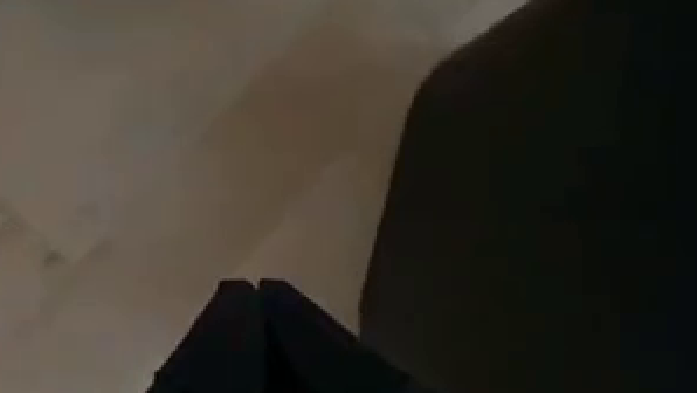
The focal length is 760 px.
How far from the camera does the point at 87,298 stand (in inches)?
9.83

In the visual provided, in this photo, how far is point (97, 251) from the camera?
9.90 inches

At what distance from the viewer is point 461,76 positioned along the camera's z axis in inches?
10.20

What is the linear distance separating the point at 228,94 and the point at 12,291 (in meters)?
0.102

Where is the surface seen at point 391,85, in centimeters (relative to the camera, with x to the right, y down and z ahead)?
(1.5, -4.2, 29.4)

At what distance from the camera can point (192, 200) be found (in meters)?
0.265

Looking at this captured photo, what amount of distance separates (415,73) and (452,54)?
24 mm

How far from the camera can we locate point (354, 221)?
0.288 metres

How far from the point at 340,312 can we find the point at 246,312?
19.5cm

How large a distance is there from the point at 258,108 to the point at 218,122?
0.052 ft

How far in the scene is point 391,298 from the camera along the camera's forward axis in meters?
0.264

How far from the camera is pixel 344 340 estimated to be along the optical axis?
0.085 metres

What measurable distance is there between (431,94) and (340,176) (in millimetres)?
44

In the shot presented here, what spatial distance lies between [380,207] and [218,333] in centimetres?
21.0

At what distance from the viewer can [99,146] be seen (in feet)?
0.827

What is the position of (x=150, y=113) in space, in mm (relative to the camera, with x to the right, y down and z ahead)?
(-69, -29, 259)

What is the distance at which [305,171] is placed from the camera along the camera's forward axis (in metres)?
0.281

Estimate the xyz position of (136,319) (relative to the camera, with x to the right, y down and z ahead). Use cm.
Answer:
(-7.4, 4.3, 25.6)
